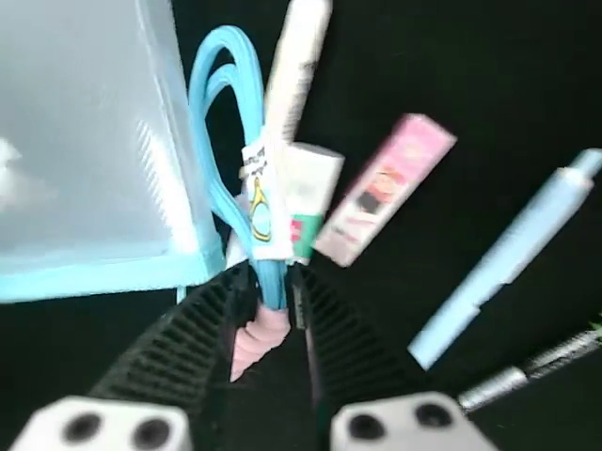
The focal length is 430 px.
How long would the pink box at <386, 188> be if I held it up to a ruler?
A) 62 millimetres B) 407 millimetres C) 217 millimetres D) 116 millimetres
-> A
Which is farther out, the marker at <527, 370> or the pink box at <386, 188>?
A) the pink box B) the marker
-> B
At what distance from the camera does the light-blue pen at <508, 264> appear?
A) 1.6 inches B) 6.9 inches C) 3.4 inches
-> B
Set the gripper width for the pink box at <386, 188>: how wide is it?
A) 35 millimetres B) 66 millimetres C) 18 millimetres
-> C
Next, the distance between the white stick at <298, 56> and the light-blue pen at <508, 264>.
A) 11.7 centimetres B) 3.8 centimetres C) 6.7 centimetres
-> A
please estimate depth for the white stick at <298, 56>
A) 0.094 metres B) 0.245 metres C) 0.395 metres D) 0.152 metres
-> D
